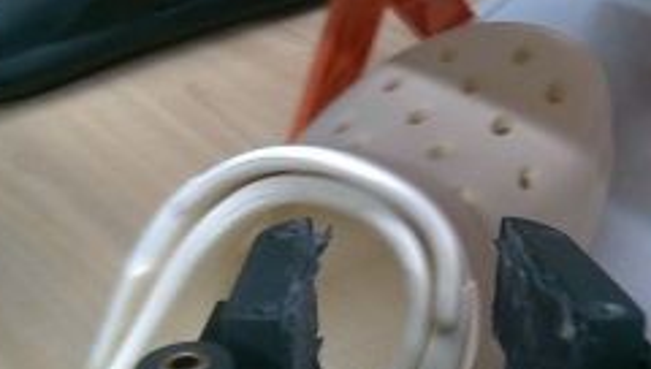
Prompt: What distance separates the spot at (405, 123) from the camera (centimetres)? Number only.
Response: 19.2

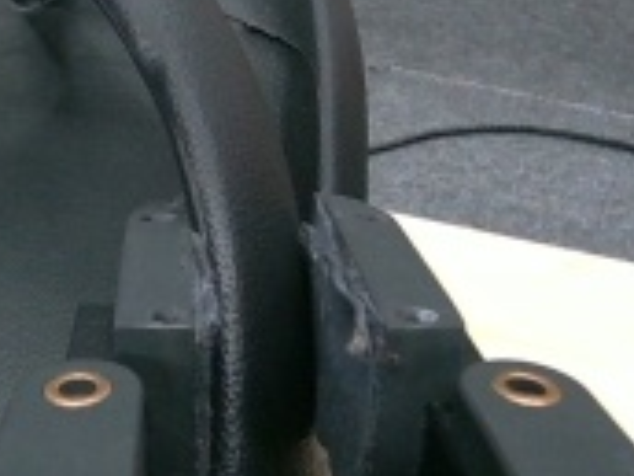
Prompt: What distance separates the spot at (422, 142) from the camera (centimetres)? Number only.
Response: 123.1

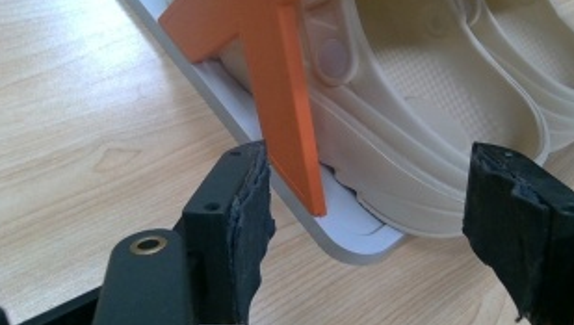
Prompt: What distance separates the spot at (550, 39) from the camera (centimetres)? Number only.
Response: 24.4

